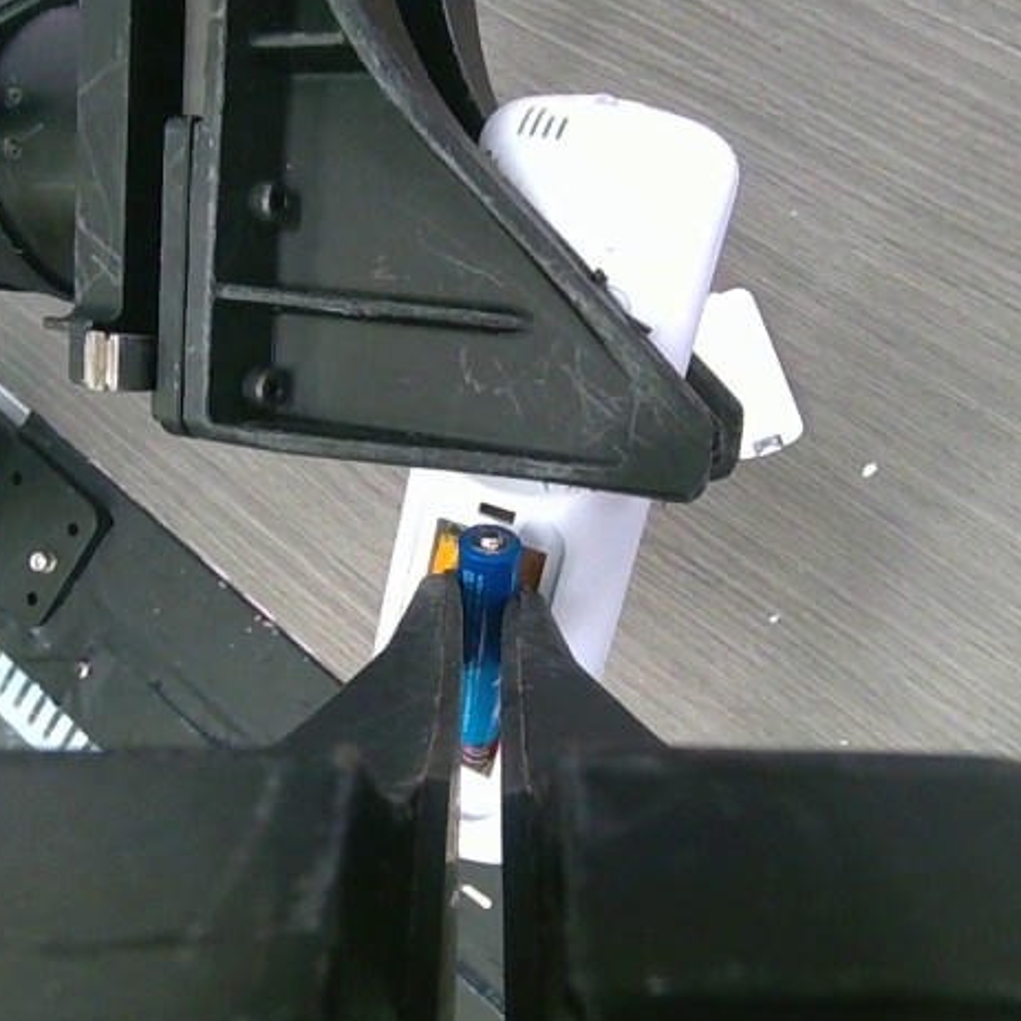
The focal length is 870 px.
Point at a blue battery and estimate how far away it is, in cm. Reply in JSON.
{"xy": [490, 552], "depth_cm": 13.8}
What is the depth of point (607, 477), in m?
0.133
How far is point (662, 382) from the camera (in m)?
0.129
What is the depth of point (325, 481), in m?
0.363
